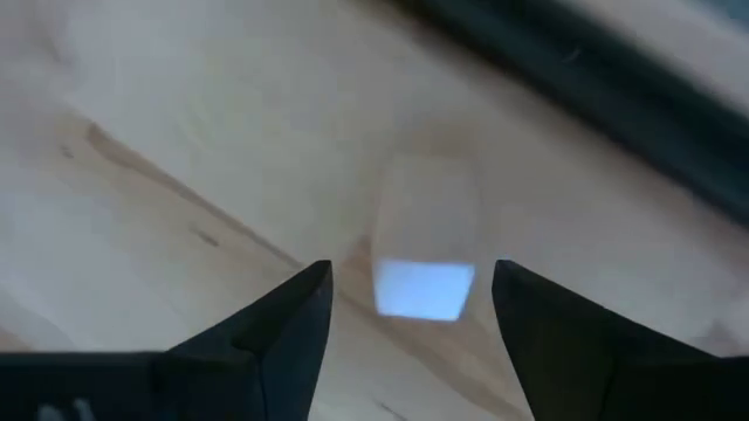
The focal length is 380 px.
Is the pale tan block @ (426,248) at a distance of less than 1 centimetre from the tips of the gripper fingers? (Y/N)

N.

